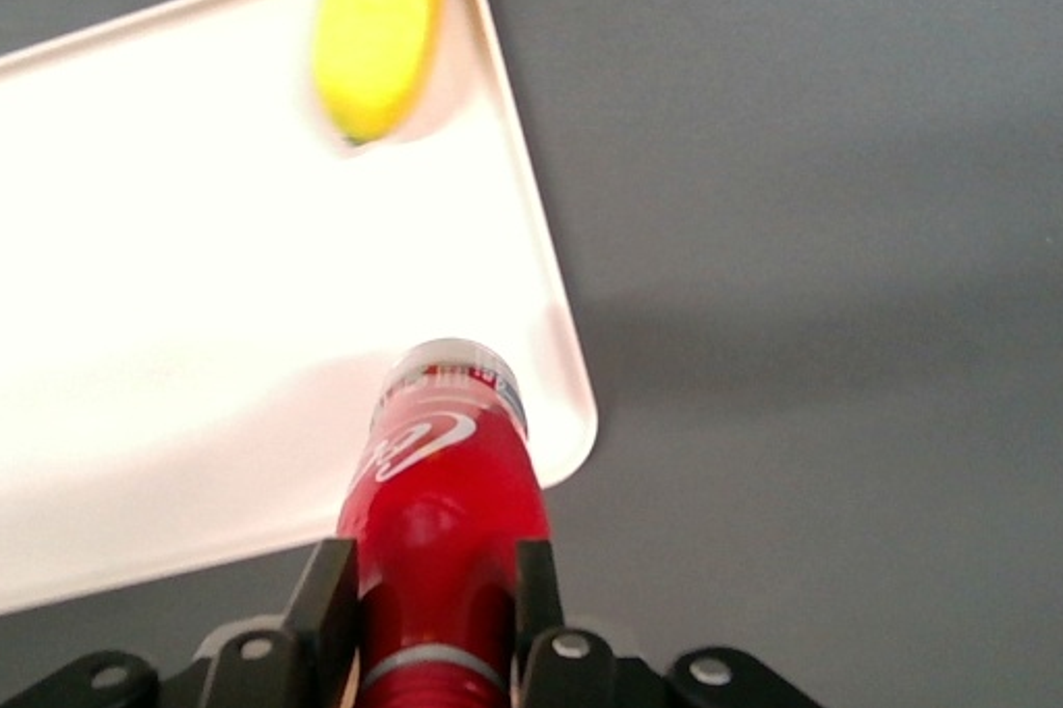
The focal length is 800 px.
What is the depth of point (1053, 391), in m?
0.376
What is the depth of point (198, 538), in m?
0.405
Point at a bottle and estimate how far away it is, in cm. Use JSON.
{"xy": [445, 499], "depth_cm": 16.0}
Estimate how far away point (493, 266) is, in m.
0.363
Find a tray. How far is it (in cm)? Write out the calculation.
Position in the image: (113, 287)
Edge pixels: (101, 26), (243, 557)
Size in pixels = √((243 - 101)² + (557 - 26)²) = 550 px
True size ≈ 26.0 cm
Distance = focal length · true size / size in pixels = 800 · 26.0 / 550 = 37.8 cm
